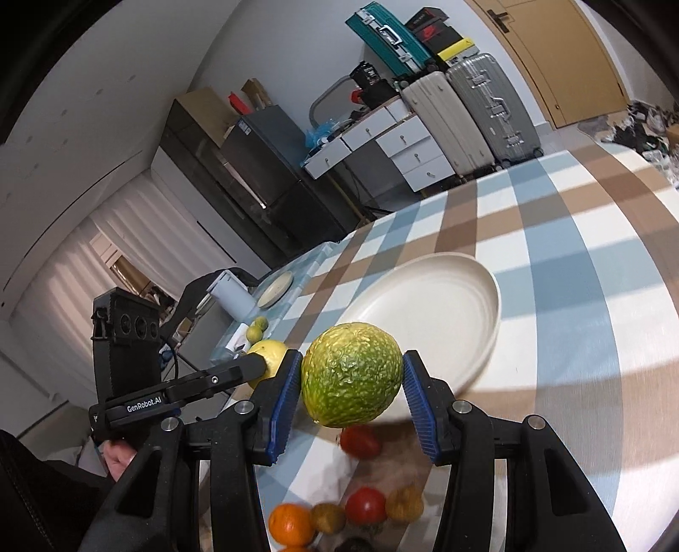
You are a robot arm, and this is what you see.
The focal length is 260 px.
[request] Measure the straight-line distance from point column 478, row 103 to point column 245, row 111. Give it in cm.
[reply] Roughly 215.8 cm.
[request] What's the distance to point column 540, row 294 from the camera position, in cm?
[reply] About 18.7 cm.
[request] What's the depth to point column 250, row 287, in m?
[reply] About 1.984 m.
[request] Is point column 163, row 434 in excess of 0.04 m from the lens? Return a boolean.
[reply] true
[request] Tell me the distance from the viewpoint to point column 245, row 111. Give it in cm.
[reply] 201.8 cm or so.
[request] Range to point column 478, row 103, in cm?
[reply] Roughly 121.6 cm.
